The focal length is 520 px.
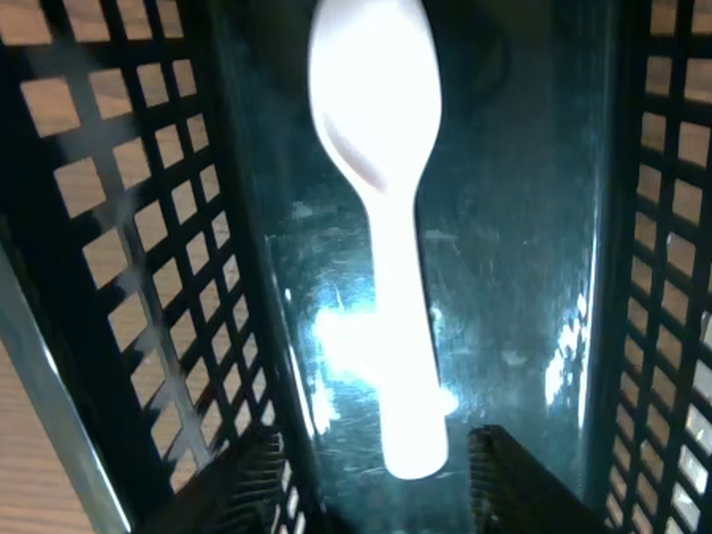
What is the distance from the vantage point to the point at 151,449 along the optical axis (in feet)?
0.314

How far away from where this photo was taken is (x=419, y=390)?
0.574 feet

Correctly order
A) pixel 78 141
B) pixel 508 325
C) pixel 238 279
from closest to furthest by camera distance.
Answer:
pixel 78 141, pixel 238 279, pixel 508 325

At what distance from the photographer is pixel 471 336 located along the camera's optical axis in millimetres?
166

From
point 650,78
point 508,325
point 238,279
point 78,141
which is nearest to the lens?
point 78,141

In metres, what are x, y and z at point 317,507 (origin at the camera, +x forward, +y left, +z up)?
(0.196, 0.014, -0.092)

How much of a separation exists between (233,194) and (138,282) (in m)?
0.049

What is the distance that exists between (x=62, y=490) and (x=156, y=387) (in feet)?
0.509

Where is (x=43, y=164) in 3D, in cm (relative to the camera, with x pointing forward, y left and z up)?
(7.5, 4.5, 1.5)

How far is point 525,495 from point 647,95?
10.0cm

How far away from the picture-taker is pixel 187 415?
10.9 cm

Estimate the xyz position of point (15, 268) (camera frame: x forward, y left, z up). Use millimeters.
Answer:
(70, 46, 0)

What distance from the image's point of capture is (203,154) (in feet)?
0.404

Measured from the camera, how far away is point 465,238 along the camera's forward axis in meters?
0.152

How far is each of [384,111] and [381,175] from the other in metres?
0.017

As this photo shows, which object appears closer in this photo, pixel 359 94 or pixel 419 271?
pixel 359 94

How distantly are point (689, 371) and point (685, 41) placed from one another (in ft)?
0.237

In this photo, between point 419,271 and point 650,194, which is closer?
point 650,194

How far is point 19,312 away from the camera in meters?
0.072

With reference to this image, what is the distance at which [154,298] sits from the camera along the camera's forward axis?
100 mm

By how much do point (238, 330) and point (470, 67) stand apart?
3.60 inches

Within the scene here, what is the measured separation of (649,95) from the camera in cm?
11.9

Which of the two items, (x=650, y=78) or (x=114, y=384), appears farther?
(x=650, y=78)
